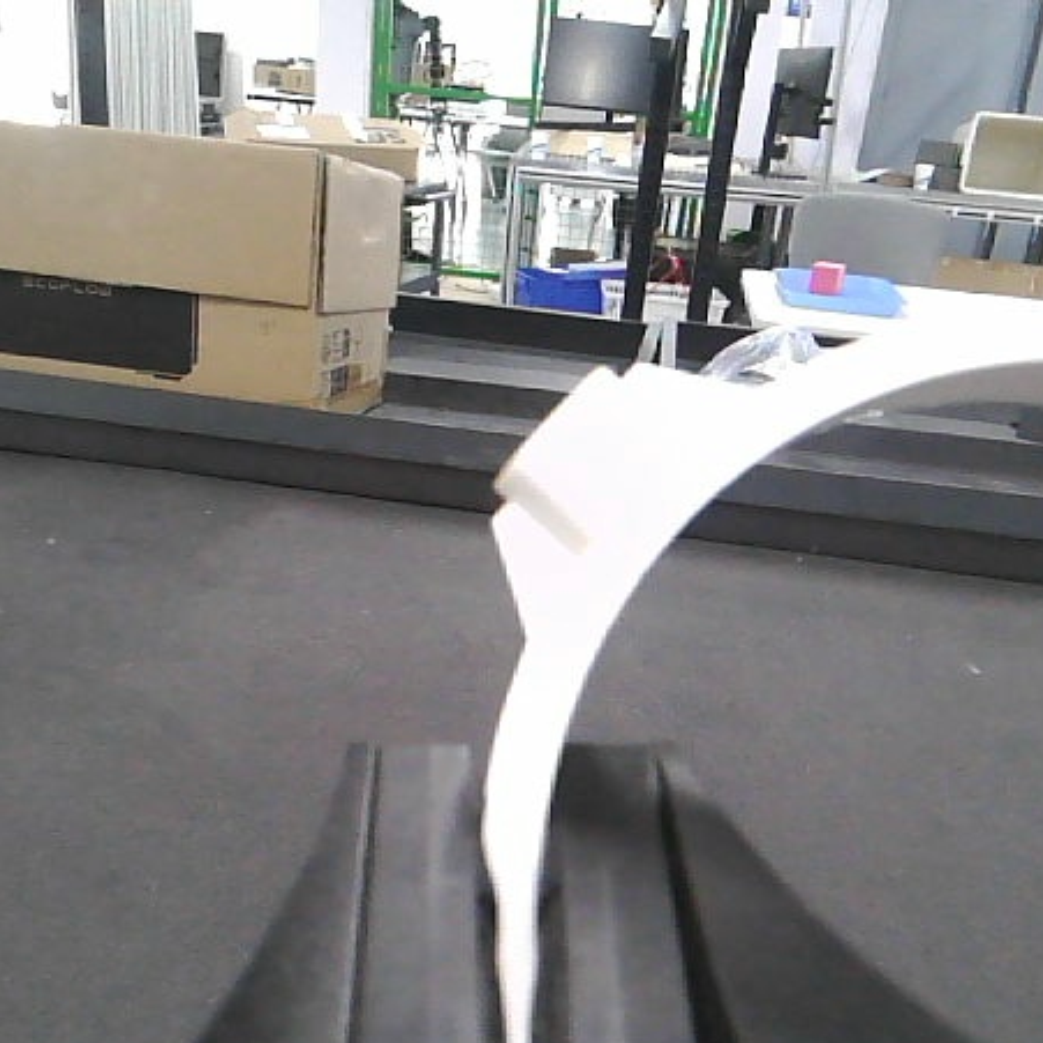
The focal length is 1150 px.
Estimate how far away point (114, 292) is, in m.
1.031
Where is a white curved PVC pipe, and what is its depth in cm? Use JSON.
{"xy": [639, 449], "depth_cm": 13.4}
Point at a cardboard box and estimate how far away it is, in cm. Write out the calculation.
Pixel: (79, 253)
Endpoints: (88, 377), (115, 131)
Size in the image = √((115 - 88)² + (377 - 131)²) = 247 px
Physical size ≈ 21.9 cm
Depth = focal length · physical size / size in the image = 1150 · 21.9 / 247 = 102.0 cm
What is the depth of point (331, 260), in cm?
101.9
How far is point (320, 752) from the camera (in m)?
0.669
